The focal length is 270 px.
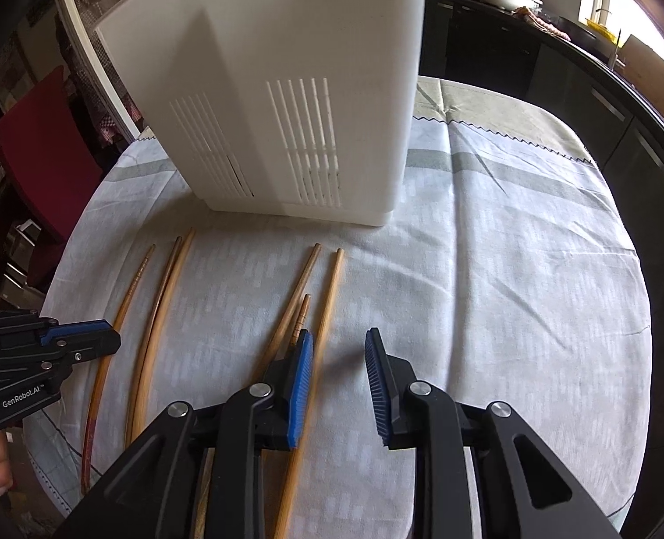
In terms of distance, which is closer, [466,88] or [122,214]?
[122,214]

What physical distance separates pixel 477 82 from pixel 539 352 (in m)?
1.244

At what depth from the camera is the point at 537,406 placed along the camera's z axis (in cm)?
10.0

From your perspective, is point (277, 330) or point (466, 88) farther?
point (466, 88)

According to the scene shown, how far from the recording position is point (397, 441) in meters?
0.066

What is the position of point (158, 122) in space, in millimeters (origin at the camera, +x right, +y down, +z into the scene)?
(-89, -76, 103)

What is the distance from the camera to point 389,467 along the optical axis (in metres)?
0.100

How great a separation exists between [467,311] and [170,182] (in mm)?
255

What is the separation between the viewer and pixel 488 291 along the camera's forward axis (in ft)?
0.438

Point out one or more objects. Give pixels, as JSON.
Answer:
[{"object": "dark counter", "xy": [579, 73]}]

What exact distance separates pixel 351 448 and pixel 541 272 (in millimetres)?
152

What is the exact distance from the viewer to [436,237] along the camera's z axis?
0.152 m

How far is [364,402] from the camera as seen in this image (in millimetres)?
116

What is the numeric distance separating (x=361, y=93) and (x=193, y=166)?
0.347 ft

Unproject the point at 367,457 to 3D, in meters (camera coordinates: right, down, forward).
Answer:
(0.016, 0.088, 0.104)

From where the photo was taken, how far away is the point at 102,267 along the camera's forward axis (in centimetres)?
17.3

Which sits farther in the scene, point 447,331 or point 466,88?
point 466,88

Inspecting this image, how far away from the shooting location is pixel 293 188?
0.138 meters
